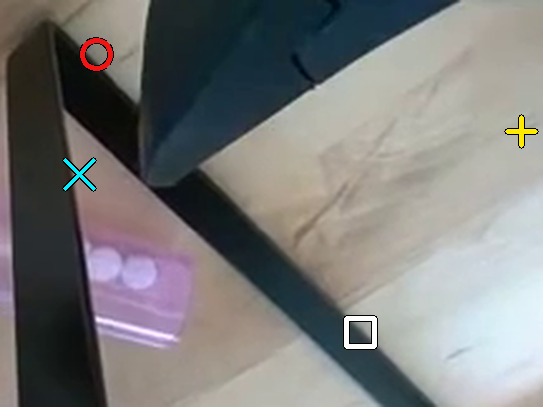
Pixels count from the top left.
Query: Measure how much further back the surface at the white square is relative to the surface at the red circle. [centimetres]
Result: 6.1 centimeters
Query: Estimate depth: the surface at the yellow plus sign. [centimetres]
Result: 19.7 centimeters
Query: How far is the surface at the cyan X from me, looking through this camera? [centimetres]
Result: 17.4 centimeters
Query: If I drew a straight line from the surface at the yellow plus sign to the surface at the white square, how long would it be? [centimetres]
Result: 6.2 centimeters
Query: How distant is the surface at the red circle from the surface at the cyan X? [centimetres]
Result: 2.8 centimeters
